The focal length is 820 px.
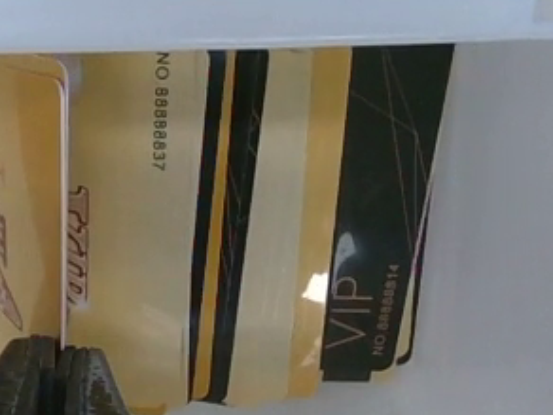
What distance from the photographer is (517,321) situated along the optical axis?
0.182 metres

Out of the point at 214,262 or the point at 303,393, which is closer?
the point at 214,262

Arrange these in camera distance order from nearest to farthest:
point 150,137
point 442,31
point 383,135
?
point 442,31, point 150,137, point 383,135

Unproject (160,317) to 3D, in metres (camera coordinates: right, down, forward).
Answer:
(-0.027, 0.025, 0.184)

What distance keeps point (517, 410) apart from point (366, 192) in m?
0.055

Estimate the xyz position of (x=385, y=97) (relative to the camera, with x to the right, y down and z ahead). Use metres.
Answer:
(0.023, -0.024, 0.188)

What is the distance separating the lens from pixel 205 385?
19.4 centimetres

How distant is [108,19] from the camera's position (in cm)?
10.8

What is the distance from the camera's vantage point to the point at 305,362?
201 mm

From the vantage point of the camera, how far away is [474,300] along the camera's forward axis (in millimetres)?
201

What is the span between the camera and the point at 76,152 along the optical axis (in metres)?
0.167

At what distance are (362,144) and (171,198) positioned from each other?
0.147 feet

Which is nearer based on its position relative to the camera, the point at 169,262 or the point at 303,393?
the point at 169,262

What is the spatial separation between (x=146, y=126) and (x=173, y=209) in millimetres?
19

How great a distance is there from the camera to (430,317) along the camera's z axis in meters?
0.217

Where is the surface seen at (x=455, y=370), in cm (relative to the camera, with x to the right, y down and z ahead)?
(4.2, 4.0, 20.9)

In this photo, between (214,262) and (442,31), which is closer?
(442,31)

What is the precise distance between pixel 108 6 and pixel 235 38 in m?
0.018

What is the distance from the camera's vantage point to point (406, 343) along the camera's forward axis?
216 millimetres

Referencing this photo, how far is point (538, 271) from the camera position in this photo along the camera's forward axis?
17.5 centimetres

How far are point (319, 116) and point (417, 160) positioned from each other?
0.028 meters

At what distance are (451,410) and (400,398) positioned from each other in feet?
0.062

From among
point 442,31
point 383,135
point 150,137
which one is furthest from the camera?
point 383,135
